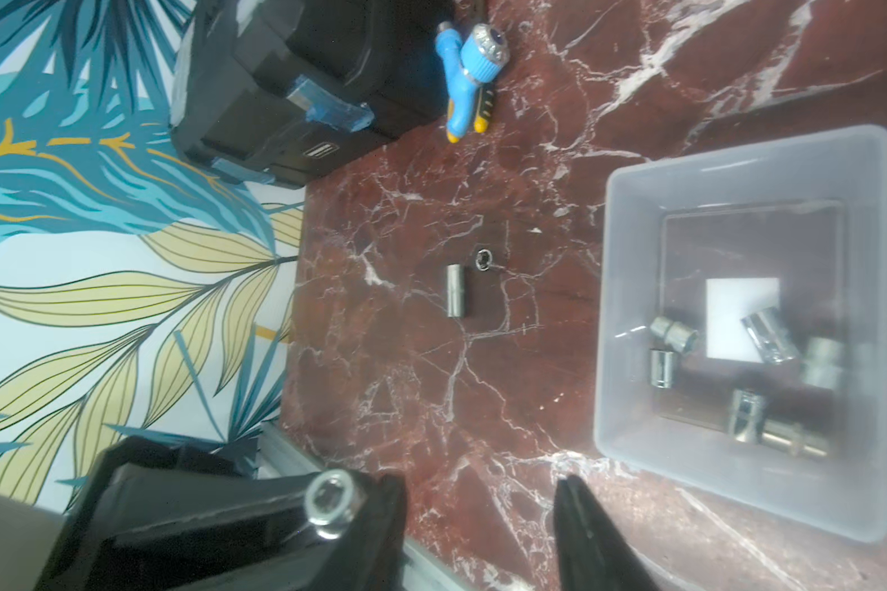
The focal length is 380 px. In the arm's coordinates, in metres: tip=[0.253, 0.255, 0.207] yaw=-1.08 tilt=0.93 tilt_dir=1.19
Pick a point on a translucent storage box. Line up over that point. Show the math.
Translucent storage box: at (762, 224)
Going straight down, the gripper lands at: (684, 413)
Gap right in the image ≈ 0.053 m
Gap up in the image ≈ 0.103 m
Image right, in the arm's axes = (cos(yaw), sin(yaw)) = (cos(-1.08), sin(-1.08)) = (0.471, -0.882)
Image up, in the arm's axes = (-sin(yaw), cos(yaw)) = (0.882, 0.471)
Move = gap right * image right + gap up * image up = 0.053 * (0.471, -0.882) + 0.103 * (0.882, 0.471) = (0.116, 0.002) m
Target = tip + move = (0.253, 0.255) + (0.116, 0.002) = (0.369, 0.257) m
Length of the move = sqrt(0.116^2 + 0.002^2) = 0.116 m
Already lined up (within 0.02 m)? 0.116 >= 0.02, so no
